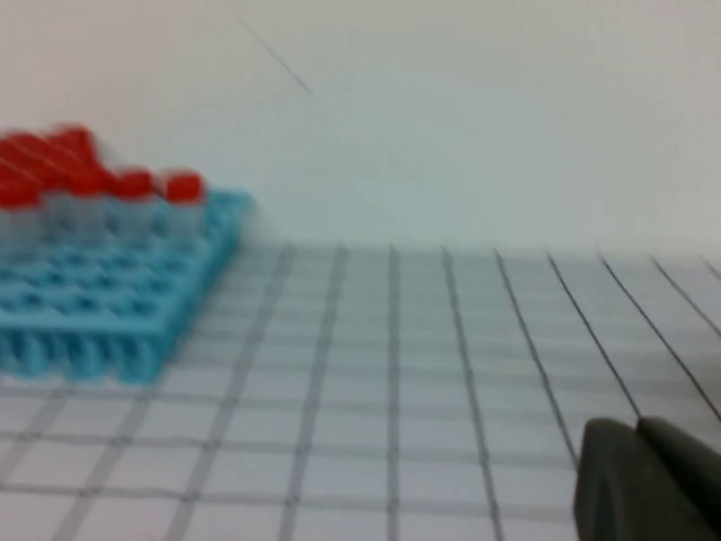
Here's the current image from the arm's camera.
The point at (669, 348) or the point at (335, 134), which one's closer?

The point at (669, 348).

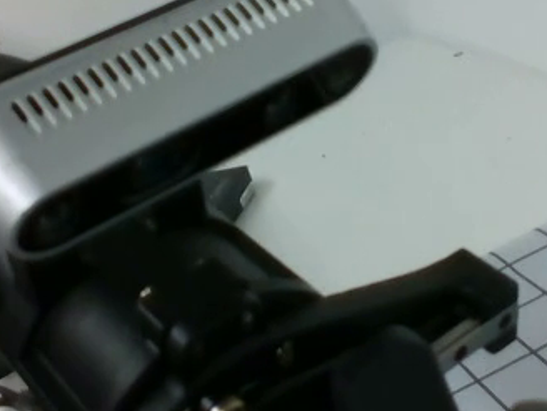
The point at (402, 204) or the point at (467, 79), which one's closer?

The point at (402, 204).

